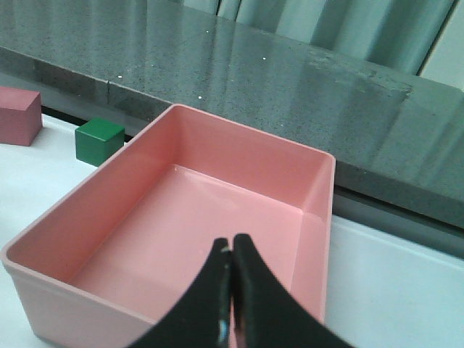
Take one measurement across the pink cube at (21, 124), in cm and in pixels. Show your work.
True size: about 8.0 cm
Edges: (21, 90), (21, 144)
Size in the image = 144 - 90 = 54 px
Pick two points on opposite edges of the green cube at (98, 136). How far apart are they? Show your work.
True size: about 6.7 cm
Edges: (90, 163), (105, 119)
Size in the image = sqrt((105 - 90)^2 + (163 - 119)^2) = 46 px
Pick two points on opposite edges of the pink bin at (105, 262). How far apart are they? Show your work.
True size: about 30.3 cm
Edges: (9, 243), (331, 202)
Size in the image = sqrt((331 - 9)^2 + (243 - 202)^2) = 325 px
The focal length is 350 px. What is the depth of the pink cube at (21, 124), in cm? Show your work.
Distance from the camera = focal length * true size / size in the image = 350 * 8.0 / 54 = 51.9 cm
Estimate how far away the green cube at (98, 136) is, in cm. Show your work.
Distance from the camera = focal length * true size / size in the image = 350 * 6.7 / 46 = 51.0 cm
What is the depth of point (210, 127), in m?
0.495
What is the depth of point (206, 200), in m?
0.491
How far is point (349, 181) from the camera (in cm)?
49.6
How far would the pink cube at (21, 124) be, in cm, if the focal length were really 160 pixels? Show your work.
Distance from the camera = focal length * true size / size in the image = 160 * 8.0 / 54 = 23.7 cm
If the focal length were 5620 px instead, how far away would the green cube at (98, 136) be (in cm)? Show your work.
Distance from the camera = focal length * true size / size in the image = 5620 * 6.7 / 46 = 818.6 cm
